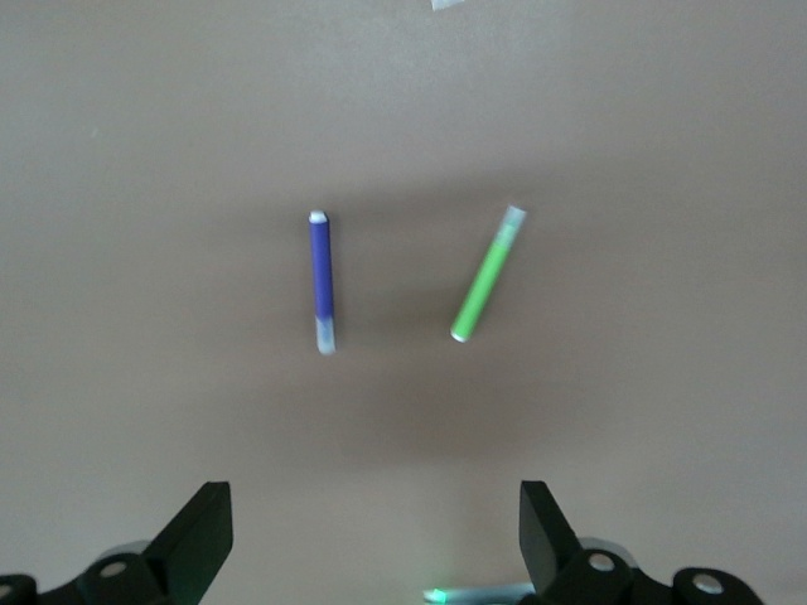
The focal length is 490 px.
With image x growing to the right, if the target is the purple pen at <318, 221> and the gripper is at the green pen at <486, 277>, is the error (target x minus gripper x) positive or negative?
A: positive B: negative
B
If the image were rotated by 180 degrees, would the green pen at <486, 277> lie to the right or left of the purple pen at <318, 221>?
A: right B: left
B
